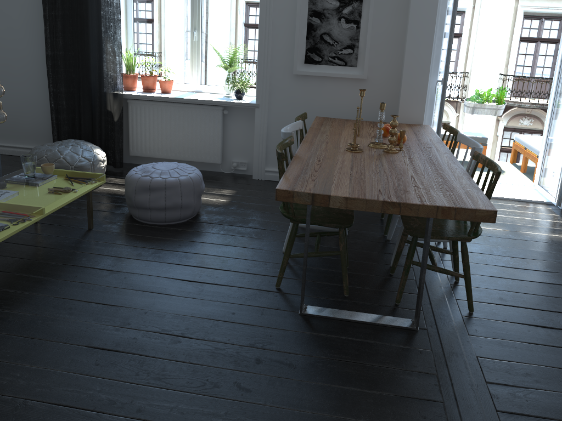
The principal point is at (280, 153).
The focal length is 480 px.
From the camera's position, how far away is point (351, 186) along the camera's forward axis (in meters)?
2.44

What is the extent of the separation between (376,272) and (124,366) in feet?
5.33

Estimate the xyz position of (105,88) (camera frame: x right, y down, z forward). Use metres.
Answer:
(-1.75, -0.64, 4.80)

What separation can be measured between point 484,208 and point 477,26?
35.9 feet

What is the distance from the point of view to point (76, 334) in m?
2.30

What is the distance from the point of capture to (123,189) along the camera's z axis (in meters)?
4.35

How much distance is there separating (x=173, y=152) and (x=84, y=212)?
1.38 metres

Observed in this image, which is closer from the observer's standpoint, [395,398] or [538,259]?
[395,398]

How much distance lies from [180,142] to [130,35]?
1.35m

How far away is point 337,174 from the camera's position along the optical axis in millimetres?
2635

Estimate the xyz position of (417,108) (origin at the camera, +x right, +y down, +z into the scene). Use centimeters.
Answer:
(121, -39, 429)

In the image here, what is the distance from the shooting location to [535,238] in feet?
12.3

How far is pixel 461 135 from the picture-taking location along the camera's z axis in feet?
10.8

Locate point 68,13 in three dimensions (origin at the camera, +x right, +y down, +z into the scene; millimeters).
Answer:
(-2051, -1342, 4661)

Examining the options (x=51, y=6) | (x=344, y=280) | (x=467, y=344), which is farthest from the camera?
(x=51, y=6)

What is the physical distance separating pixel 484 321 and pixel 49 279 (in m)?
2.43

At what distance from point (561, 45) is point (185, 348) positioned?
440 centimetres

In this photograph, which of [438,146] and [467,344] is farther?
[438,146]

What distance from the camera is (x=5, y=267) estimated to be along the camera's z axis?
2883 millimetres

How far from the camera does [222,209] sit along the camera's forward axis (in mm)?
3998

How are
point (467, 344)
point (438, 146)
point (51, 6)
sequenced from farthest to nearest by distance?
point (51, 6)
point (438, 146)
point (467, 344)

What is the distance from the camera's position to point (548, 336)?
249 cm

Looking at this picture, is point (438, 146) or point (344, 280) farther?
point (438, 146)
